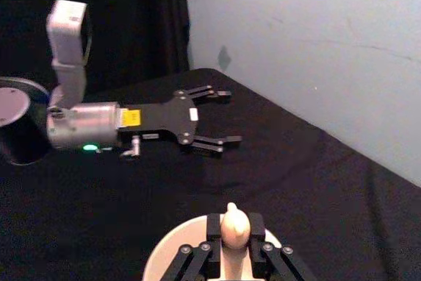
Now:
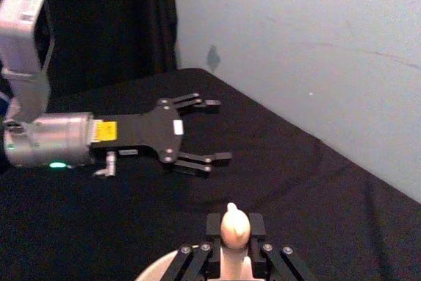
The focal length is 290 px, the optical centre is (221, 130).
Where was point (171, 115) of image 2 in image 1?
[187, 104]
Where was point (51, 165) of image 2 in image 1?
[84, 147]
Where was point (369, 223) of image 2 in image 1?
[368, 203]
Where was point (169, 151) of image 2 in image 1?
[186, 134]
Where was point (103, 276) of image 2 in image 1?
[128, 245]
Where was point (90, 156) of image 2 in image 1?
[117, 139]
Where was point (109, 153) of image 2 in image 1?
[134, 136]
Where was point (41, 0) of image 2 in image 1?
[84, 5]
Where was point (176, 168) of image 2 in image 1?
[192, 149]
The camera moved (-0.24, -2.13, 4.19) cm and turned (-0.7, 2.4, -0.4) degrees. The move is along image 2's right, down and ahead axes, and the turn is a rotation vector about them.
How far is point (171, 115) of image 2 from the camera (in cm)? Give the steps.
Match in image 1: (187, 104)
Lens distortion: small
Corrected for the turn = (187, 104) rotated by (0.7, -2.4, 0.4) degrees = (175, 100)
Disparity in y = 100 - 115 = -15 px
Pixels from centre = 100 - 130 = -30 px
Depth = (focal length × move down - pixels from centre × move ahead) / disparity = (290 × (-2.13) - (-30) × 4.19) / (-15) = (-617.7 - (-125.7)) / (-15) = -492 / (-15) = 32.8 cm
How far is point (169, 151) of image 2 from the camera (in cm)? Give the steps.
Match in image 1: (186, 134)
Lens distortion: small
Corrected for the turn = (186, 134) rotated by (0.7, -2.4, 0.4) degrees = (174, 130)
Disparity in y = 130 - 151 = -21 px
Pixels from centre = 130 - 130 = 0 px
Depth = (focal length × move down - pixels from centre × move ahead) / disparity = (290 × (-2.13) - 0 × 4.19) / (-21) = (-617.7 - 0) / (-21) = -617.7 / (-21) = 29.4 cm
